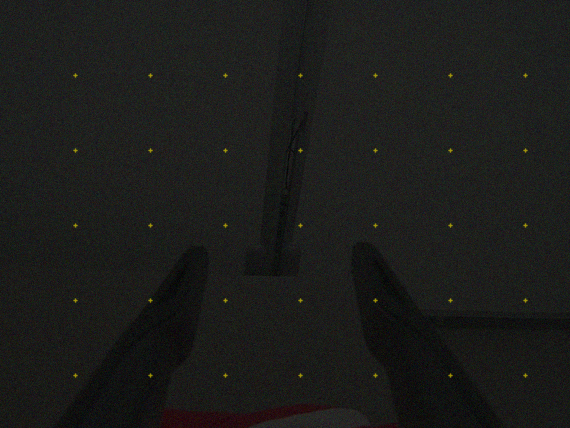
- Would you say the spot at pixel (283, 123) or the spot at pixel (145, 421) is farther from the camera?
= spot at pixel (283, 123)
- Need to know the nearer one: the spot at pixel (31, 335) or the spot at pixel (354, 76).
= spot at pixel (31, 335)
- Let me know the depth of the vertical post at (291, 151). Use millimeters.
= 611
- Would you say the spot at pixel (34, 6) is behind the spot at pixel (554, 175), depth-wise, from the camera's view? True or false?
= false
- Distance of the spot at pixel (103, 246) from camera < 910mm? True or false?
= true
